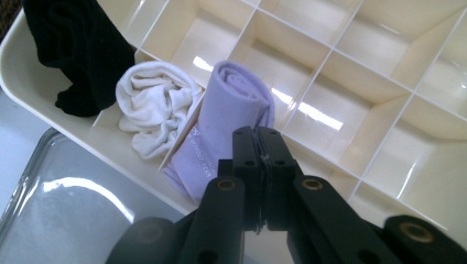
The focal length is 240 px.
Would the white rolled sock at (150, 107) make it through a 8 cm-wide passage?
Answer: yes
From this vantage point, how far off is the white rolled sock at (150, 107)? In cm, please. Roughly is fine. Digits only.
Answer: 17
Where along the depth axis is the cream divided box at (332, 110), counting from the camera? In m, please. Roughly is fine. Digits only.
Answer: 0.20
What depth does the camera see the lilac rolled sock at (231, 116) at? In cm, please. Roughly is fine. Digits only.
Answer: 12
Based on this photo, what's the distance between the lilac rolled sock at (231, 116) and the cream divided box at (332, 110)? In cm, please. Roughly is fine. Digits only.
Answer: 11
